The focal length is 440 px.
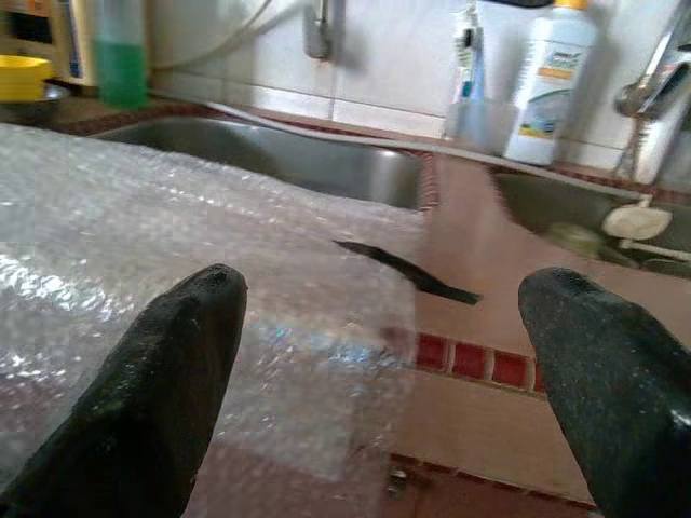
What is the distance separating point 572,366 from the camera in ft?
0.27

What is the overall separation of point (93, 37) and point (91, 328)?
20.40 inches

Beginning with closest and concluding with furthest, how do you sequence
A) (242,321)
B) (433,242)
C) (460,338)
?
(242,321), (460,338), (433,242)

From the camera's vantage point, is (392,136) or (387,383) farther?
(392,136)

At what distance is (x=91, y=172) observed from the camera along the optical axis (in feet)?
1.01

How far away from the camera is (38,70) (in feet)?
1.53

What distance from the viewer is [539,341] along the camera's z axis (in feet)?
0.31

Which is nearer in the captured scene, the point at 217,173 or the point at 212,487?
the point at 212,487

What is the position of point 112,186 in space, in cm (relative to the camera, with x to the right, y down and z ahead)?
(-15.7, -4.5, 29.1)

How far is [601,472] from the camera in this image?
0.236 ft

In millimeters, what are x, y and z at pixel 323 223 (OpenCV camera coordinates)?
(-15, -19, 291)

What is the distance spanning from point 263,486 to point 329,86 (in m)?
0.63

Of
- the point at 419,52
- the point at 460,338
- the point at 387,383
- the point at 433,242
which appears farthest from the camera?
the point at 419,52

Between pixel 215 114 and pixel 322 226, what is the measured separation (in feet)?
1.60

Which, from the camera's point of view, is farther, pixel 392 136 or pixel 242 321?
pixel 392 136

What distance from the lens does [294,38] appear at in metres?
0.70

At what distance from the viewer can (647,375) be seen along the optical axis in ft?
0.21

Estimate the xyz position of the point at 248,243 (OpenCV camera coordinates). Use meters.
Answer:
(-0.056, -0.005, 0.253)

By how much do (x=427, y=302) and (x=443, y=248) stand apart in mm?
82

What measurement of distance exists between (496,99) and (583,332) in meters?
0.59

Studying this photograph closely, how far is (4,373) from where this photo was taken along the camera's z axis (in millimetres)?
227

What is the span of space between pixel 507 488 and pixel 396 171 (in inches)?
18.71

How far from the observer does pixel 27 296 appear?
0.716 feet
